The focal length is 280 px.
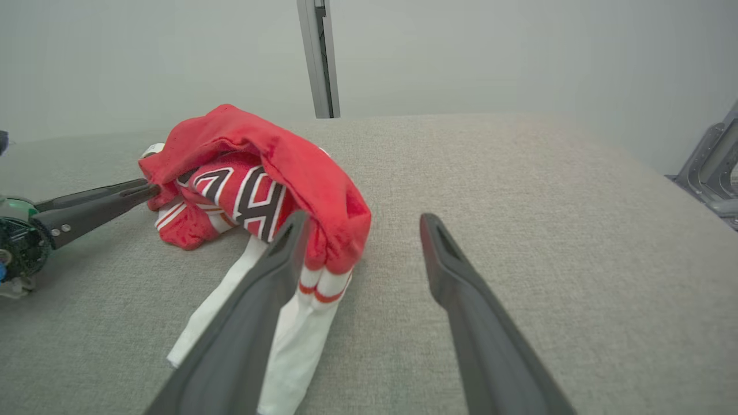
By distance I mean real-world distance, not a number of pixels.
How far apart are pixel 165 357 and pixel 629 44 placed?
932 millimetres

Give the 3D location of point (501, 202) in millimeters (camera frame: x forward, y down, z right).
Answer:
(245, -1, 118)

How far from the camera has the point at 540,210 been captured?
9.31 inches

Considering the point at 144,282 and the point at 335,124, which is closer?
the point at 144,282

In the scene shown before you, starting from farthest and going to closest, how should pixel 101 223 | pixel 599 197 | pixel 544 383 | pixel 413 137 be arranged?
pixel 413 137 > pixel 599 197 > pixel 101 223 > pixel 544 383

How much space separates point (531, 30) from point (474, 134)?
0.431 meters

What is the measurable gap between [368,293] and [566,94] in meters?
0.749

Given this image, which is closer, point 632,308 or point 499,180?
point 632,308

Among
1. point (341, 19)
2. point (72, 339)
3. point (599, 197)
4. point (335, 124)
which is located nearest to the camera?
point (72, 339)

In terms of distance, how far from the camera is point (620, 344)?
0.505 feet

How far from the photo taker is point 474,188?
0.856 feet

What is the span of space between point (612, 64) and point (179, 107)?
1.048 meters

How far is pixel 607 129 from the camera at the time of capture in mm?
702

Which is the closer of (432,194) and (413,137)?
(432,194)

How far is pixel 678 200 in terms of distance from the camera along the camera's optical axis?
0.248 meters

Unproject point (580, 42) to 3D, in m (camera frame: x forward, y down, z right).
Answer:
(0.597, -0.354, 0.471)

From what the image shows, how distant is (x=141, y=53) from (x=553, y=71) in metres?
0.959

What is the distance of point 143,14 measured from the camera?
59.1 cm

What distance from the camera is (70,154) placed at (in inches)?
15.16

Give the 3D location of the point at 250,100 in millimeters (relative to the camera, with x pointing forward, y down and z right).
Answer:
(697, -257, -289)

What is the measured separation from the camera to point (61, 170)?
0.338 meters

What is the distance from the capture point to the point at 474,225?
22.5cm

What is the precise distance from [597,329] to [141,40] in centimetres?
91.5
